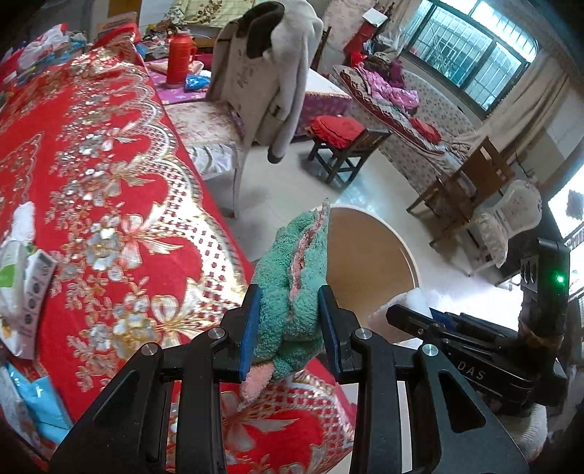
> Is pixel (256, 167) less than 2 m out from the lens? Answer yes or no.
yes
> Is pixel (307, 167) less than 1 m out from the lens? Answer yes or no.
no
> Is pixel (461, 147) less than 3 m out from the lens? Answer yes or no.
yes
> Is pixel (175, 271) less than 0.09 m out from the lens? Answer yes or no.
no
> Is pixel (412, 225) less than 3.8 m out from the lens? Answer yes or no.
yes
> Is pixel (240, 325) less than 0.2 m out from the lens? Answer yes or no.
yes
